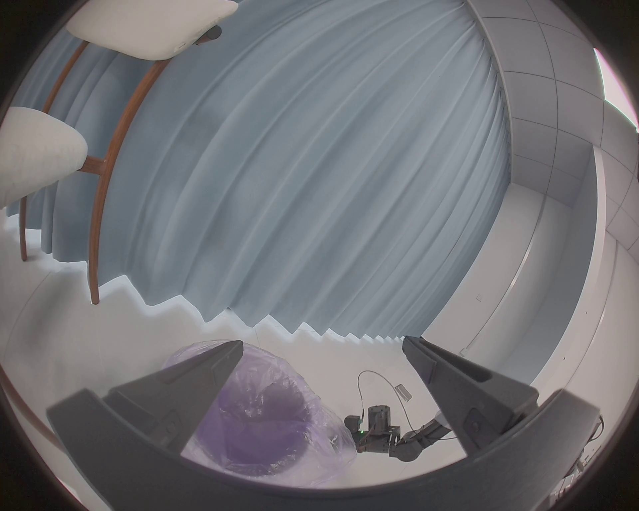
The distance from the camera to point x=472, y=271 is 1798 mm.
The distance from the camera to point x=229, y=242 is 465 mm.
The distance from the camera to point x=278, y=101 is 370 mm.
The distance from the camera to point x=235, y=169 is 430 mm.
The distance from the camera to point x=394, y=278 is 969 mm.
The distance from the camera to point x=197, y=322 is 505 mm.
